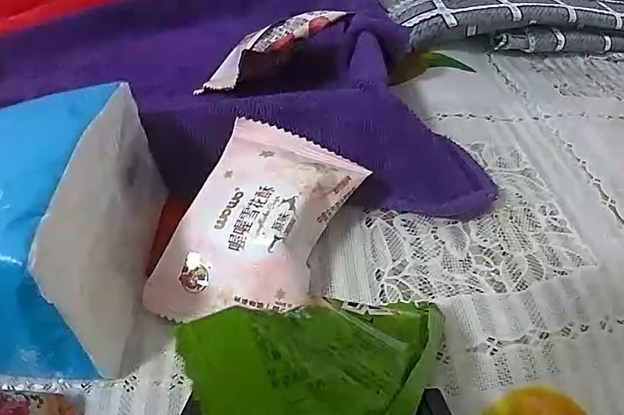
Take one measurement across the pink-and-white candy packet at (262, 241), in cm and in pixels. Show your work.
True size ~ 4.0 cm
Edge pixels: (190, 205), (307, 264)
Size in pixels = sqrt((307 - 190)**2 + (264 - 205)**2) = 131 px
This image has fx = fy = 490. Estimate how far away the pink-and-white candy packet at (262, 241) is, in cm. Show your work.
Distance from the camera = focal length * true size / size in pixels = 490 * 4.0 / 131 = 15.0 cm
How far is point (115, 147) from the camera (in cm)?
14.5
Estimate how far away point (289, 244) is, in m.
0.145
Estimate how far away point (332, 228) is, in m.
0.172
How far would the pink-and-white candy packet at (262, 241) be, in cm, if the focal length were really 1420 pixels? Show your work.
Distance from the camera = focal length * true size / size in pixels = 1420 * 4.0 / 131 = 43.4 cm
